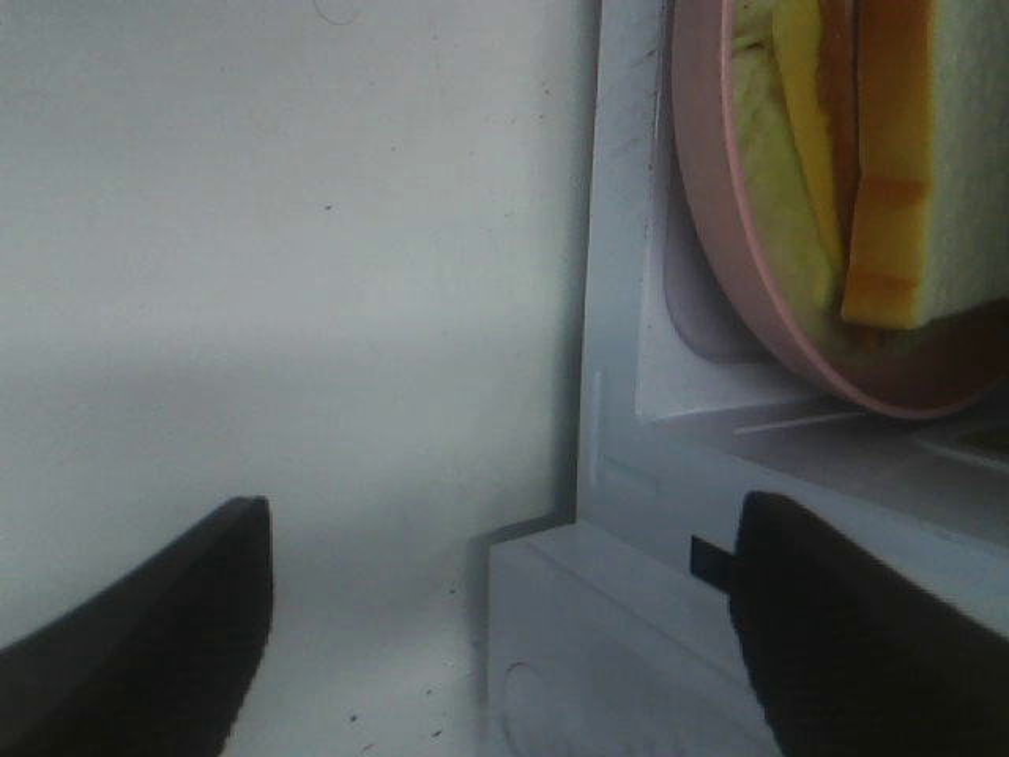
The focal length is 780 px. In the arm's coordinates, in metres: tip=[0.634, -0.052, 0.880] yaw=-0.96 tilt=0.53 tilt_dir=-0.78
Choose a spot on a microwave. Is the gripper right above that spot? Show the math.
Microwave: at (776, 579)
Spot straight below the gripper: (272, 351)
Gap right in the picture ≈ 0.024 m
Gap up in the picture ≈ 0.005 m (measured in the arm's xy plane; from this camera angle, the point appears below the landing spot)
Picture right, in the arm's axes = (cos(yaw), sin(yaw)) = (cos(-0.96), sin(-0.96)) = (0.574, -0.819)
Picture up, in the arm's axes = (-sin(yaw), cos(yaw)) = (0.819, 0.574)
Move = gap right × picture right + gap up × picture up = 0.024 × (0.574, -0.819) + 0.005 × (0.819, 0.574) = (0.018, -0.017) m
Goal = tip + move = (0.634, -0.052) + (0.018, -0.017) = (0.652, -0.069) m
Length of the move = √(0.018² + (-0.017)²) = 0.025 m
Lined up (within 0.02 m)? 0.025 ≥ 0.02, so no
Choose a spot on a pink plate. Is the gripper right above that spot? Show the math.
Pink plate: at (930, 379)
Spot straight below the gripper: (272, 351)
Gap right in the picture ≈ 0.188 m
Gap up in the picture ≈ -0.014 m
Picture right, in the arm's axes = (cos(yaw), sin(yaw)) = (cos(-0.96), sin(-0.96)) = (0.574, -0.819)
Picture up, in the arm's axes = (-sin(yaw), cos(yaw)) = (0.819, 0.574)
Move = gap right × picture right + gap up × picture up = 0.188 × (0.574, -0.819) + (-0.014) × (0.819, 0.574) = (0.096, -0.162) m
Goal = tip + move = (0.634, -0.052) + (0.096, -0.162) = (0.730, -0.214) m
Length of the move = √(0.096² + (-0.162)²) = 0.188 m
Lined up (within 0.02 m)? 0.188 ≥ 0.02, so no
